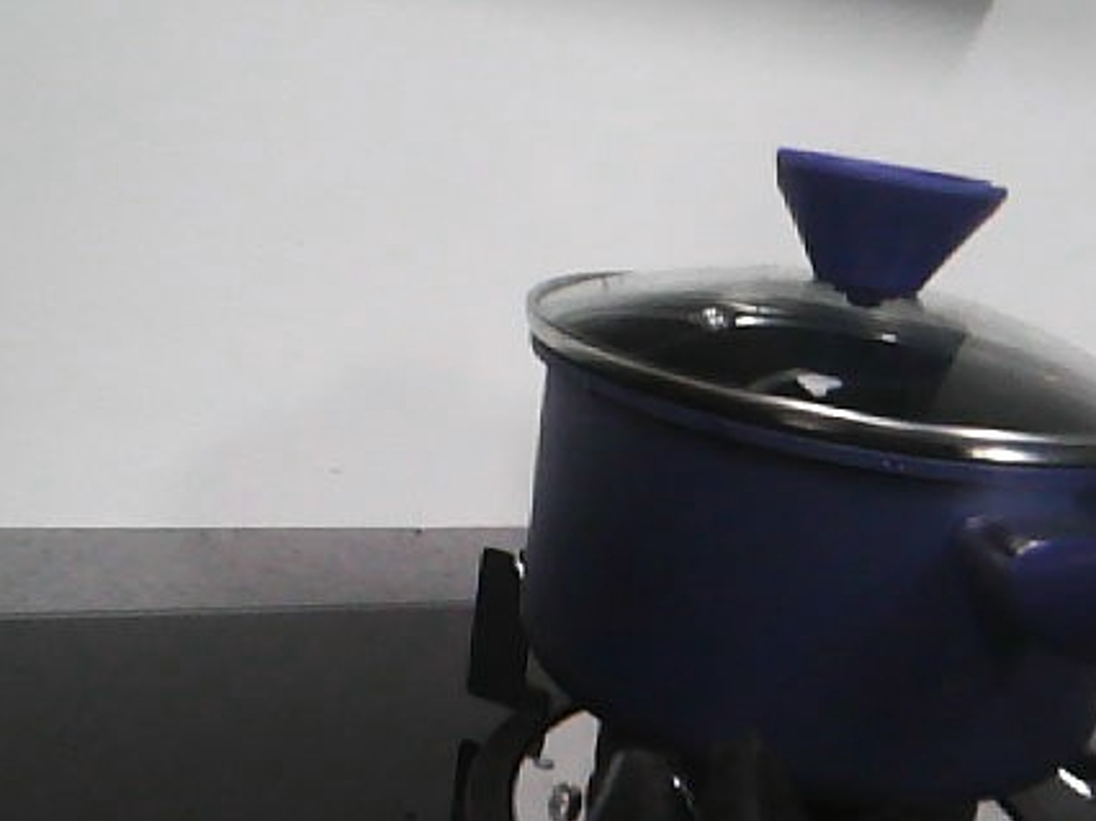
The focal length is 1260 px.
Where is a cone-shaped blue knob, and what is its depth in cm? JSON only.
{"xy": [881, 225], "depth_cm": 30.8}
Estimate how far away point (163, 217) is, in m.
0.492
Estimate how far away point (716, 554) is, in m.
0.279
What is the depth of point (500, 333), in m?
0.557
